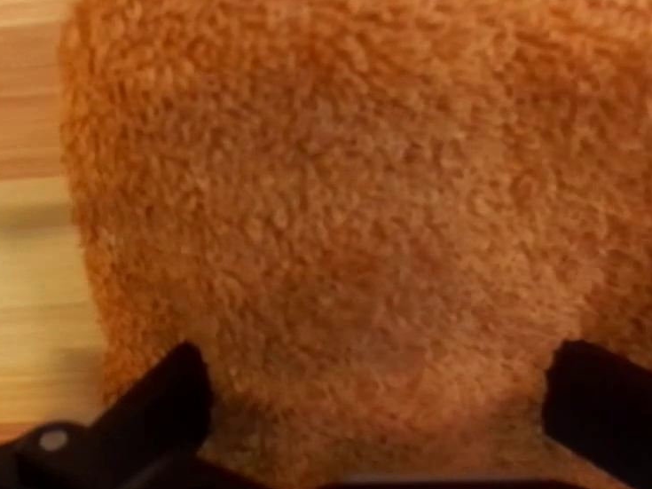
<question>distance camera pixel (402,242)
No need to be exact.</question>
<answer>approximately 14 cm</answer>
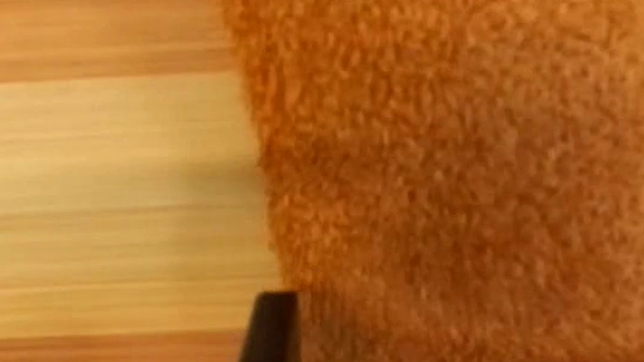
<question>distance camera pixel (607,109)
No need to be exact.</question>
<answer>approximately 17 cm</answer>
